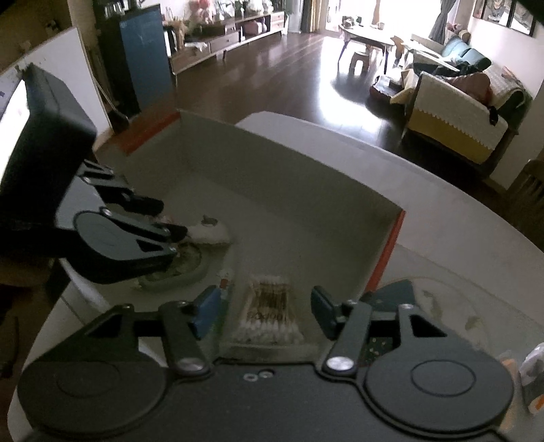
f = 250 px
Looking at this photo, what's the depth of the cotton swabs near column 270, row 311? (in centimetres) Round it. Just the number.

21

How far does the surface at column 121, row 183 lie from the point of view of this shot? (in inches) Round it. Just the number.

8

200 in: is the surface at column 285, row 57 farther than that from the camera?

no

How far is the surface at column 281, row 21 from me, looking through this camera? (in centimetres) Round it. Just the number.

283

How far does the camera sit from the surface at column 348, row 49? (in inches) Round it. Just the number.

105

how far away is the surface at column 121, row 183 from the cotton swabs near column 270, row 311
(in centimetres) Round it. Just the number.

18

